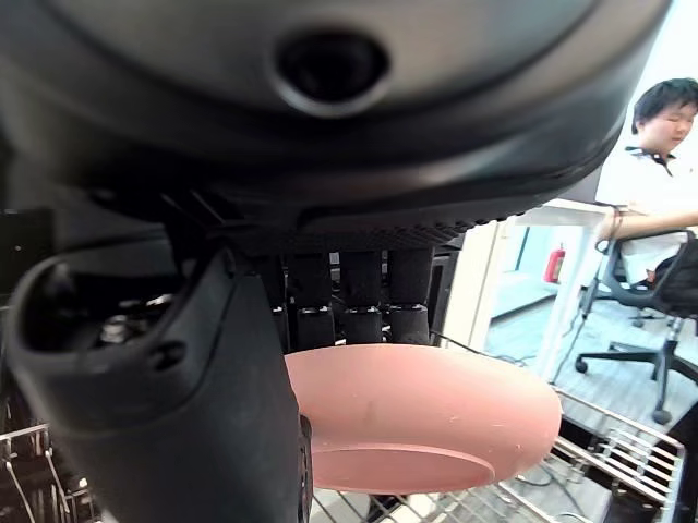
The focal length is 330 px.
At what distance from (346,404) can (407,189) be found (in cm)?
7.7

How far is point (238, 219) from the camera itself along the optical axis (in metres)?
0.066

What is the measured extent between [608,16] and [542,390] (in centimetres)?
11.6

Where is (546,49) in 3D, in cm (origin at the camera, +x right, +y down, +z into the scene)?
(2.7, -3.1, 4.5)

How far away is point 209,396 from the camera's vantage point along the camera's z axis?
54 mm

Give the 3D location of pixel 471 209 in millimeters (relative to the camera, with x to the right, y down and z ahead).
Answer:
(26, -13, 70)

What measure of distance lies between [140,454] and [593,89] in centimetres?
9.2

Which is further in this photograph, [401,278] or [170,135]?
[401,278]

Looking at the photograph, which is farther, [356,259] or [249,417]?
[356,259]

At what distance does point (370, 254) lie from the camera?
115 mm

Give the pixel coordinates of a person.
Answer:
(654, 163)

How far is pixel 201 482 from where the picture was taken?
0.191 ft

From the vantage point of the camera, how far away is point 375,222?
0.245 feet

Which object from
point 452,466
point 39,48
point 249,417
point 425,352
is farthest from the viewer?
point 452,466

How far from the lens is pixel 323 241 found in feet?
0.287

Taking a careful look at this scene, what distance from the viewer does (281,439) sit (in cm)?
7.2

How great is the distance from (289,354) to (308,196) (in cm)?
6.9

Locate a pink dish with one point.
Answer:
[420, 418]

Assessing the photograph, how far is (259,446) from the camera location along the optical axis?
0.213ft
